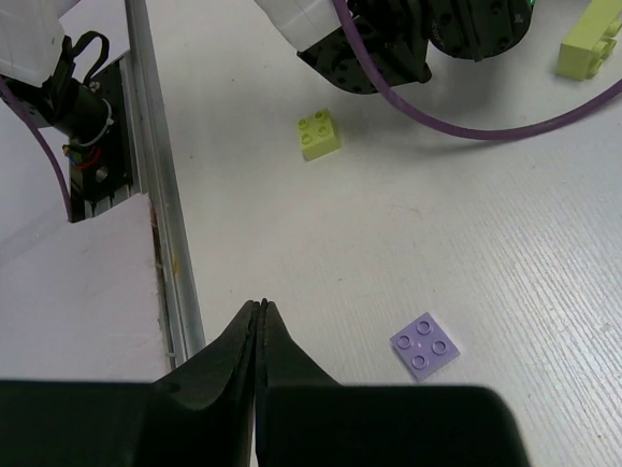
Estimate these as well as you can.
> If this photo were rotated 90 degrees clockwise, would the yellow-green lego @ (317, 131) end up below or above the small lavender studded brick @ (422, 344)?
above
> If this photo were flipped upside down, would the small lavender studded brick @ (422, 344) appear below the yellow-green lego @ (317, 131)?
no
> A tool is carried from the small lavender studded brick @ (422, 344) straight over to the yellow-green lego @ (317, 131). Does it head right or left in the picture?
left
